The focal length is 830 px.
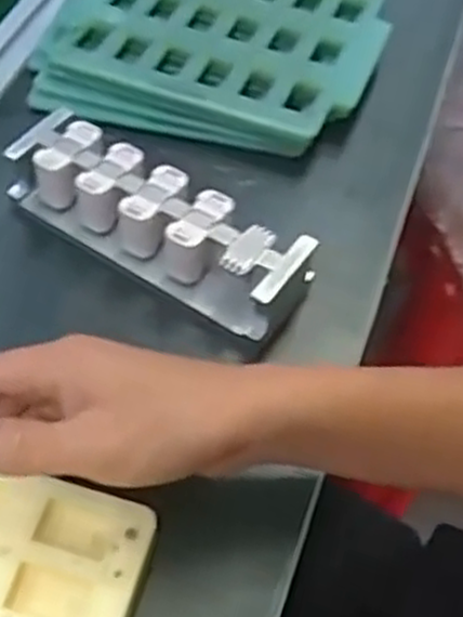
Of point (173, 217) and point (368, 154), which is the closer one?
point (173, 217)

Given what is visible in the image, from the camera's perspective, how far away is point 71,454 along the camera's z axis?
34.7cm

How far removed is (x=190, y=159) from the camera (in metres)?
0.563

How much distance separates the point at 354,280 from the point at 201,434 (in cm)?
19.7

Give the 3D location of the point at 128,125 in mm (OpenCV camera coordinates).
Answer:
(-72, -128, 573)

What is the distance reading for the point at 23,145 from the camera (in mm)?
496

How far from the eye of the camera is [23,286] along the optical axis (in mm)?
503

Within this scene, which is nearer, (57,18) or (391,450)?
(391,450)

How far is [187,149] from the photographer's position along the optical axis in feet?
1.862

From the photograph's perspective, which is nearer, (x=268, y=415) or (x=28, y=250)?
(x=268, y=415)

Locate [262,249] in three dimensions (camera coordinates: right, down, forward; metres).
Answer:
(0.016, -0.032, 0.453)

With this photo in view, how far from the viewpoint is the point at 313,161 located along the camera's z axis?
1.864ft

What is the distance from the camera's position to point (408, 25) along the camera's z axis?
0.857 metres

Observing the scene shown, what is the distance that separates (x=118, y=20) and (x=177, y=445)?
1.238ft

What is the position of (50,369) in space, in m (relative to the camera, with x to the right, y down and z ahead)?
(-0.081, 0.027, 0.364)

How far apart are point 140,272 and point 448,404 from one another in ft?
0.655

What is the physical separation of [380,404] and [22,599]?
0.585 ft

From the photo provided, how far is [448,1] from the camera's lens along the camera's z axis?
867 millimetres

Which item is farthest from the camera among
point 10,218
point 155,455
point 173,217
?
point 10,218

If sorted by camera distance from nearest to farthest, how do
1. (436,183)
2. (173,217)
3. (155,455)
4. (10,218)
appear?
(155,455)
(173,217)
(10,218)
(436,183)

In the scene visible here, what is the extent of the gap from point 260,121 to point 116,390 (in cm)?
26.6

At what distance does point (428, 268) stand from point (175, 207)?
1.446 ft

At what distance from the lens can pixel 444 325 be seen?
0.833 metres
